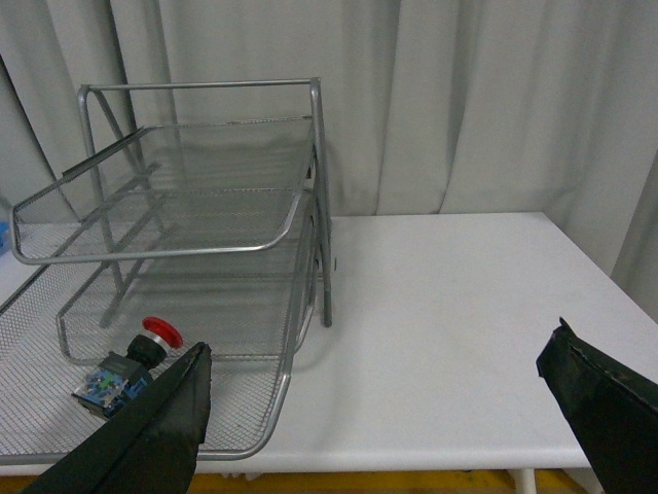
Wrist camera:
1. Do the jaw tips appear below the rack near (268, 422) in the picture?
No
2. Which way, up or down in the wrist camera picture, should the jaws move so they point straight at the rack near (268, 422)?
Down
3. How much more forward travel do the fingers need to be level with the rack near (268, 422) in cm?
Around 9.4 centimeters
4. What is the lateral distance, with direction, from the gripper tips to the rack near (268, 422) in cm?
Left by 4.7 centimeters
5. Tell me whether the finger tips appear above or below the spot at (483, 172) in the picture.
Below
